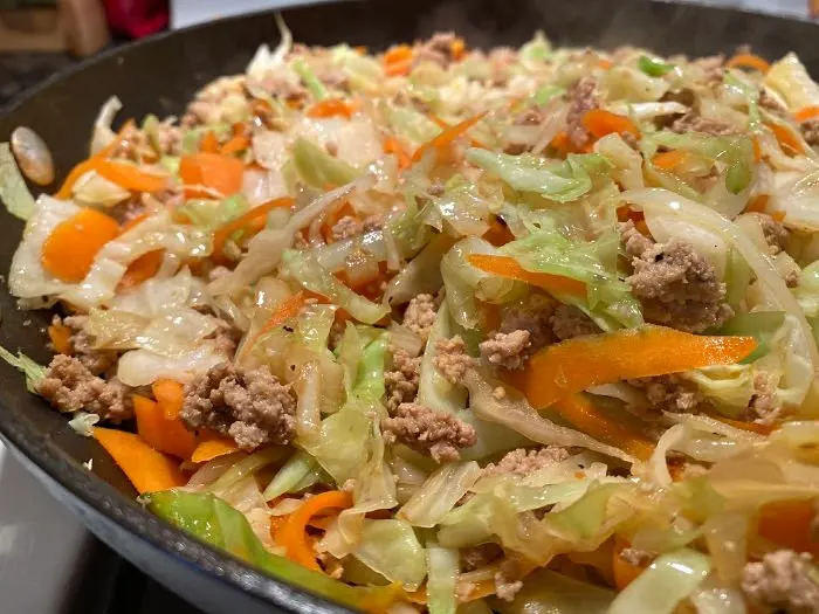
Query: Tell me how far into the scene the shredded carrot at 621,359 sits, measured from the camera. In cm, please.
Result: 25.5 centimetres
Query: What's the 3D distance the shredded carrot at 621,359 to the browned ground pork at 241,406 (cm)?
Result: 7.9 centimetres
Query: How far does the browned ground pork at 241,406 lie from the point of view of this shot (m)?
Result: 0.265 metres
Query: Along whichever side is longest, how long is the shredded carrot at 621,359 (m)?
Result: 0.050 metres
